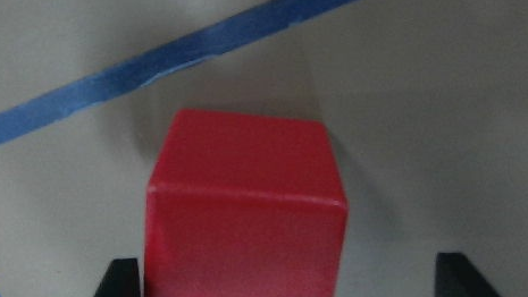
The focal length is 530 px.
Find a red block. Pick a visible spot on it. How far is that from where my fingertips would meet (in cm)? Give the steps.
Where the fingertips would meet: pixel (284, 271), depth ≈ 16.0 cm
Red block: pixel (246, 202), depth ≈ 12.8 cm
Forward = object depth − fingertip depth = 12.8 − 16.0 = -3.2 cm
Right of the fingertips ≈ -1.2 cm
Down from the fingertips ≈ -2.8 cm
Straight-line distance = √(forward² + right² + down²) = √((-3.2)² + (-1.2)² + (-2.8)²) = 4.4 cm
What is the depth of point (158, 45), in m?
0.164
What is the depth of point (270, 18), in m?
0.160
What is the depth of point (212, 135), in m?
0.154
